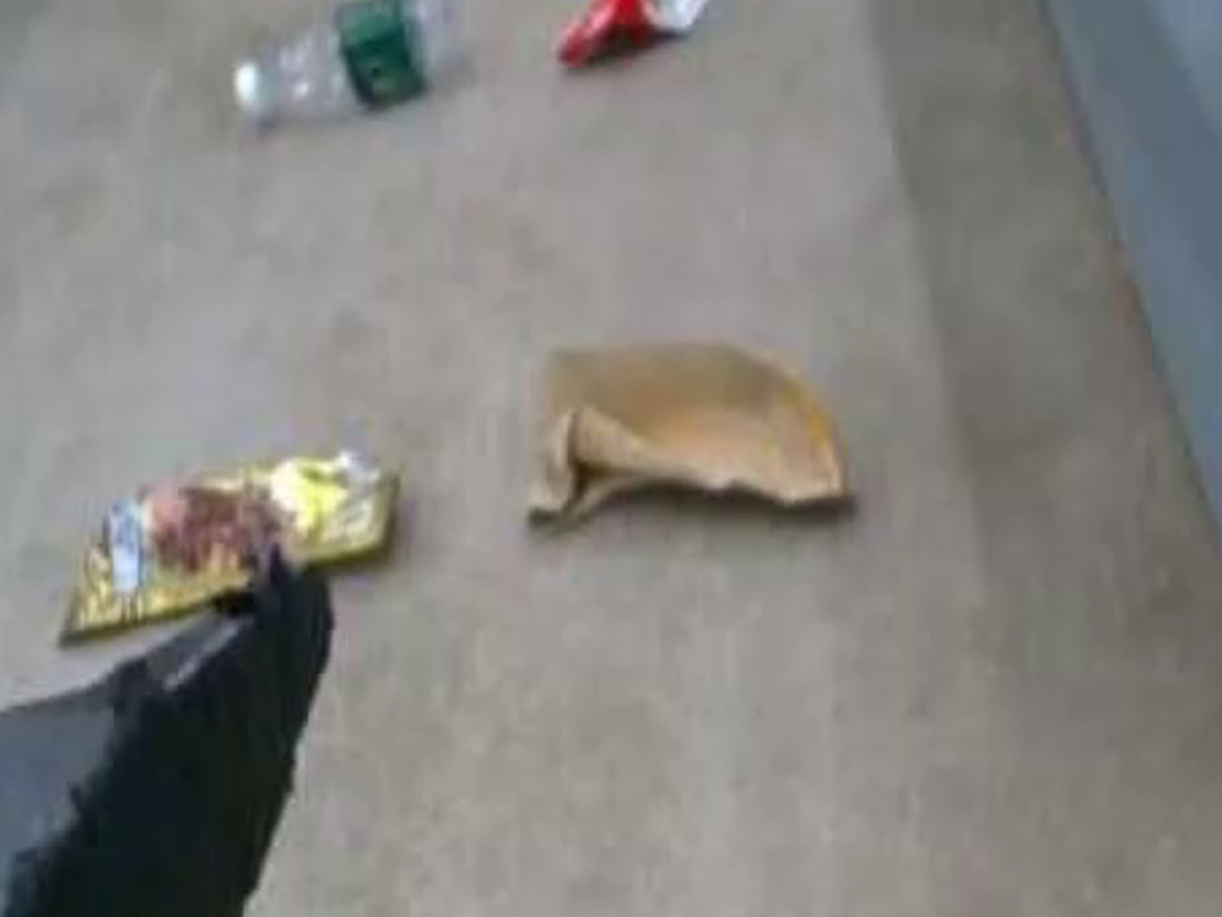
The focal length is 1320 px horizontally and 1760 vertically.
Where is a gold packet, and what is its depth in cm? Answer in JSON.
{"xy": [182, 545], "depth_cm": 77.1}
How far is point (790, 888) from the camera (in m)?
0.589
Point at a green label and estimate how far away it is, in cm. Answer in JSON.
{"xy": [379, 50], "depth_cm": 103.1}
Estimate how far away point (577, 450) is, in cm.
72.4
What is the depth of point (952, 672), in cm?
64.4
